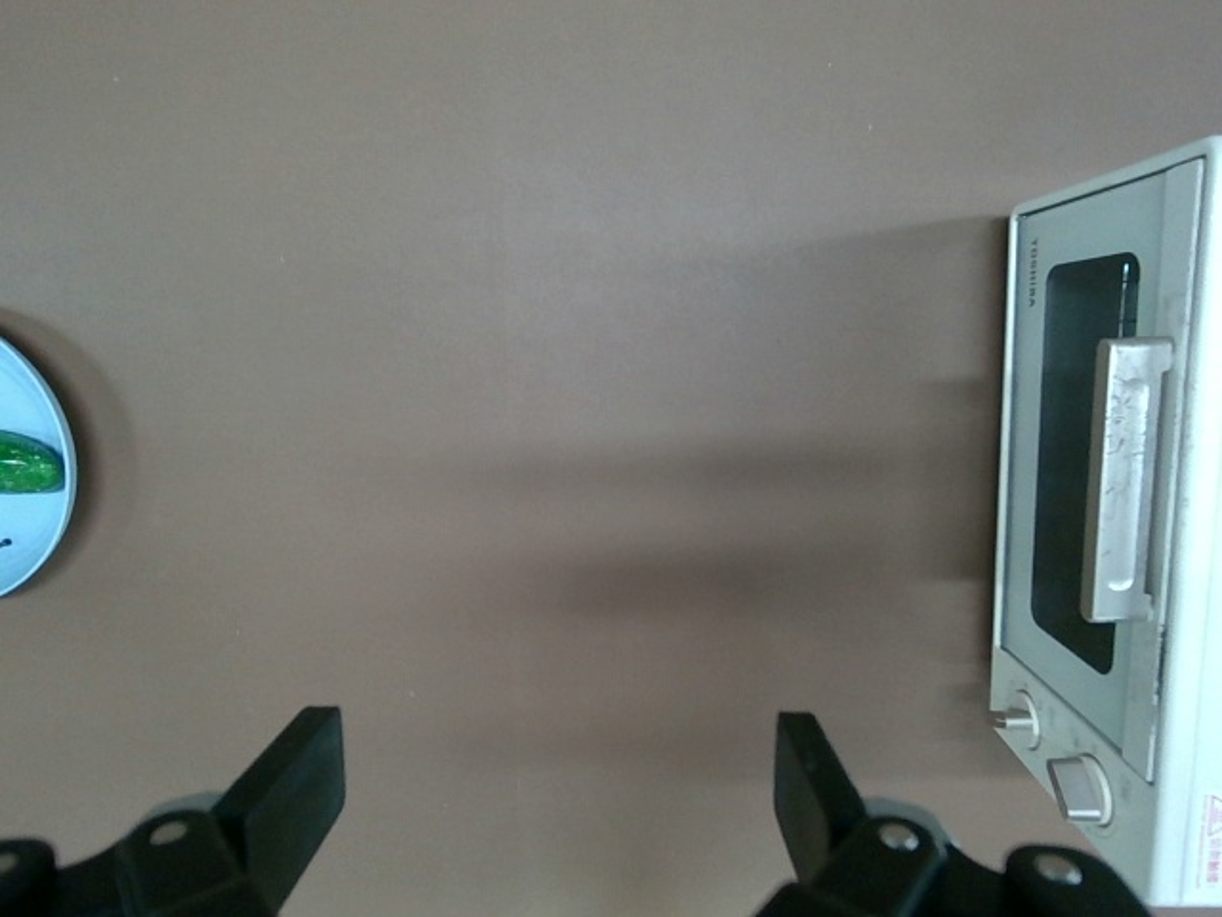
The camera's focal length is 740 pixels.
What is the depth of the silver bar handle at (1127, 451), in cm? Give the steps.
True size ~ 13.4 cm
Edges: (1116, 621), (1135, 339)
Size in pixels = sqrt((1135 - 1116)**2 + (621 - 339)**2) = 283 px
Distance = focal length * true size / size in pixels = 740 * 13.4 / 283 = 35.0 cm
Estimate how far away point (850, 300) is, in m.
0.52
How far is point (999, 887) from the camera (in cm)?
9.3
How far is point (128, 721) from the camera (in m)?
0.59
